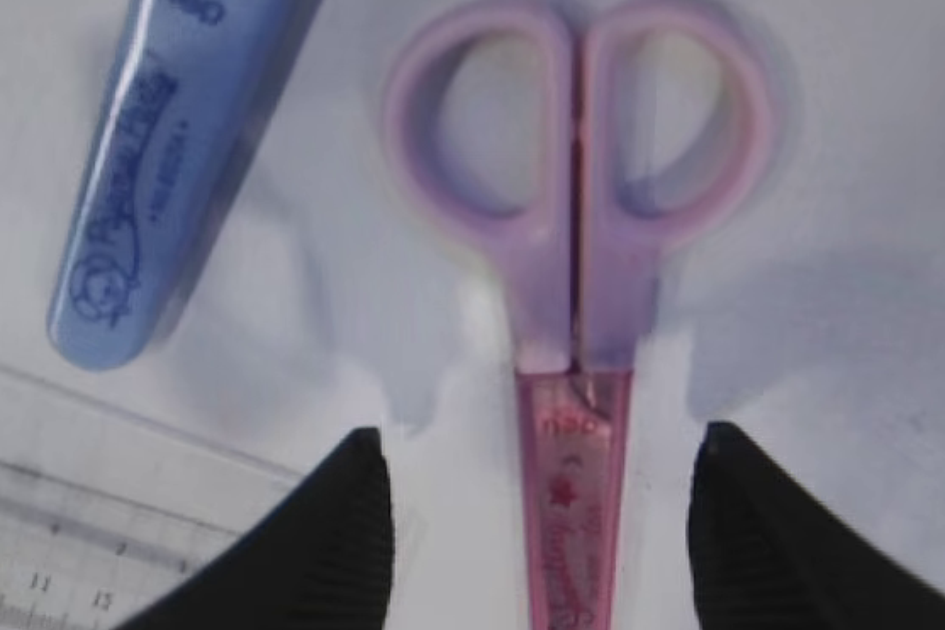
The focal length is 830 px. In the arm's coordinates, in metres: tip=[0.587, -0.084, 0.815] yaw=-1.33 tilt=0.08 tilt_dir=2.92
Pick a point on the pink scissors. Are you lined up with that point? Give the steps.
Pink scissors: pixel (577, 323)
Going straight down, the gripper lands at: (539, 404)
Offset right in the picture ≈ 0.006 m
Offset up in the picture ≈ 0.013 m
Picture right, in the arm's axes = (cos(yaw), sin(yaw)) = (cos(-1.33), sin(-1.33)) = (0.238, -0.971)
Picture up, in the arm's axes = (-sin(yaw), cos(yaw)) = (0.971, 0.238)
Move = offset right × picture right + offset up × picture up = 0.006 × (0.238, -0.971) + 0.013 × (0.971, 0.238) = (0.014, -0.003) m
Target = tip + move = (0.587, -0.084) + (0.014, -0.003) = (0.601, -0.087) m
Distance to move = √(0.014² + (-0.003)²) = 0.014 m
Lined up (within 0.02 m)? 0.014 < 0.02, so yes
